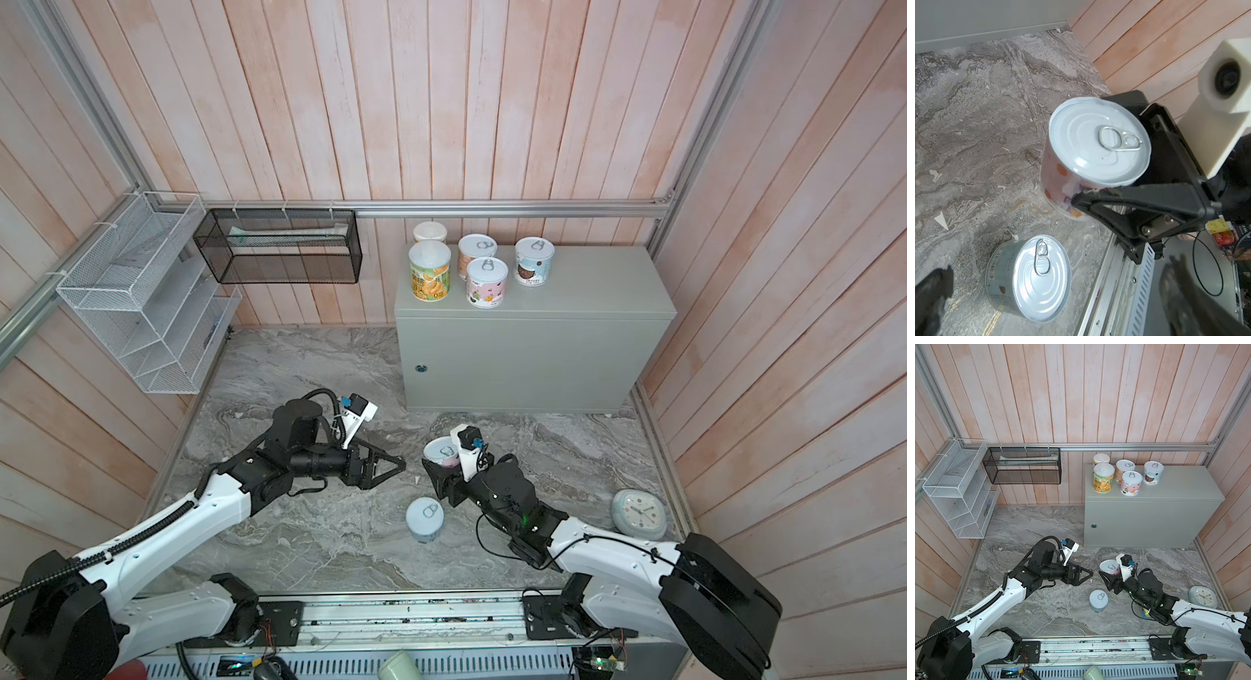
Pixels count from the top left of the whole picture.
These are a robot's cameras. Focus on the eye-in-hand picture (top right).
Which sits closer to the camera, the pale blue can near <1034, 278> or the pink can near <1097, 142>, in this frame? Format: JSON

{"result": "pink can"}

Let me know the length of the pale blue can near <1034, 278>. (Unit: cm) Format: JSON

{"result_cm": 9.4}

Estimate how far the pink can near <1097, 142> lies from the pale blue can near <1034, 278> in the physical scene. (Unit: cm) Format: JSON

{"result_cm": 14.7}

